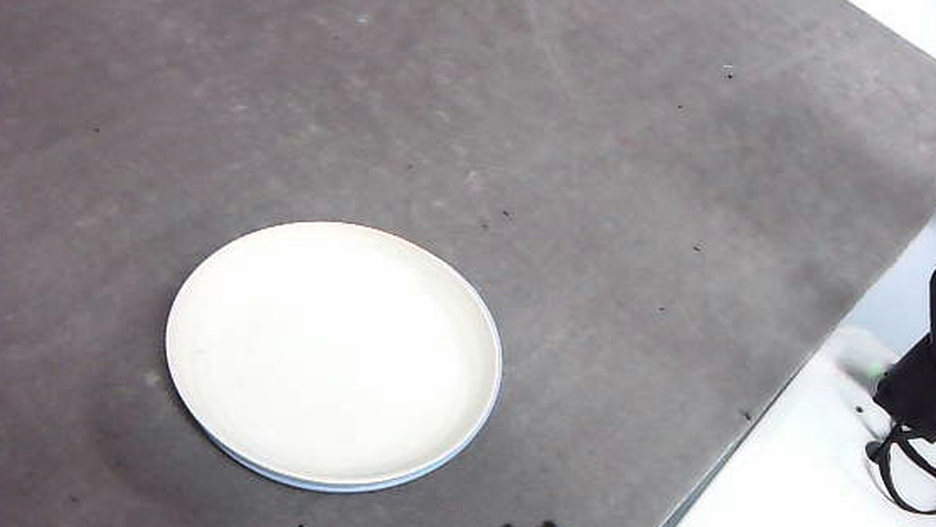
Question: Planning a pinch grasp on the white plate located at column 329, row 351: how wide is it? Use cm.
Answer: 20.9 cm

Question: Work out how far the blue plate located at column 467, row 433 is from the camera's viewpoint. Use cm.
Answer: 49.0 cm

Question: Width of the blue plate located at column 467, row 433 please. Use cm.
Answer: 21.0 cm

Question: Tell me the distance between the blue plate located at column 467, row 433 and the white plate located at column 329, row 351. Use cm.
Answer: 11.1 cm

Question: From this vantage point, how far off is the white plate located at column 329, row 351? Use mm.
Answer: 514 mm

